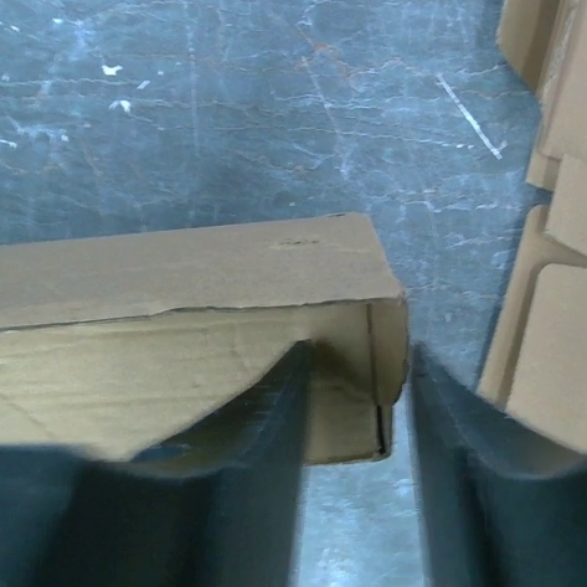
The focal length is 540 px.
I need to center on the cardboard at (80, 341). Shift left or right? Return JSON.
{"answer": "left"}
